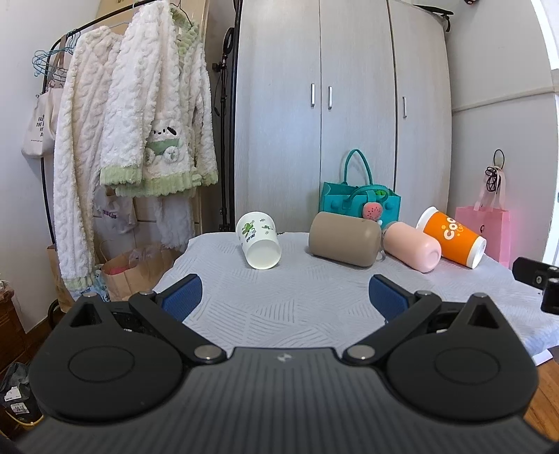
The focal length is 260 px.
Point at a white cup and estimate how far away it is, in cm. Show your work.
Position in the image: (255, 229)
Edges: (242, 246), (277, 234)
Size in pixels = √((277 − 242)² + (246 − 234)²) = 37 px
Actual size ≈ 5.4 cm
Distance from the camera = focal length × actual size / size in pixels = 260 × 5.4 / 37 = 37.9 cm
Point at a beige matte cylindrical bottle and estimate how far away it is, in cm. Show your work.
Position in the image: (336, 237)
Edges: (310, 229), (379, 246)
Size in pixels = √((379 − 310)² + (246 − 229)²) = 71 px
Actual size ≈ 11.3 cm
Distance from the camera = focal length × actual size / size in pixels = 260 × 11.3 / 71 = 41.4 cm
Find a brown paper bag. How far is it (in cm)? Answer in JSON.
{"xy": [140, 278], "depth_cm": 85.3}
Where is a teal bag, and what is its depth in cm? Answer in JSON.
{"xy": [340, 199], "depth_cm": 86.9}
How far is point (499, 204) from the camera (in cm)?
75.3
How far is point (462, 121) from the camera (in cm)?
99.3
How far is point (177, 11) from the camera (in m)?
0.611
